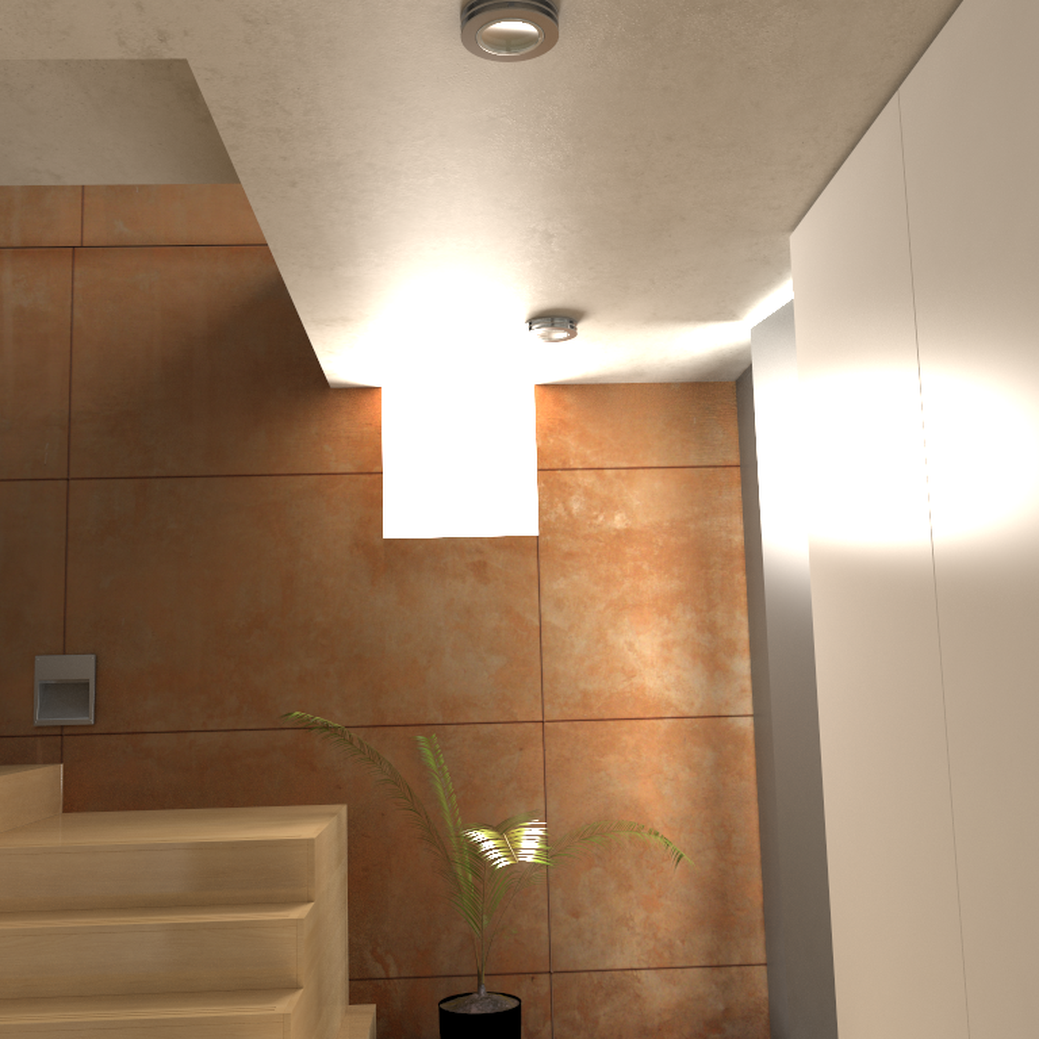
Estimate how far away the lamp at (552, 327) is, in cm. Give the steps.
Edges: (528, 330), (576, 327)
True size ≈ 15.9 cm
Apparent size = √((576 − 528)² + (330 − 327)²) = 48 px
Focal length ≈ 1200 px
Depth = focal length × true size / apparent size = 1200 × 15.9 / 48 = 397.5 cm
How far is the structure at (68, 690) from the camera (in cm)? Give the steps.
Edges: (64, 655), (64, 725)
True size ≈ 26.6 cm
Apparent size = 725 − 655 = 70 px
Depth = focal length × true size / apparent size = 1200 × 26.6 / 70 = 456.0 cm
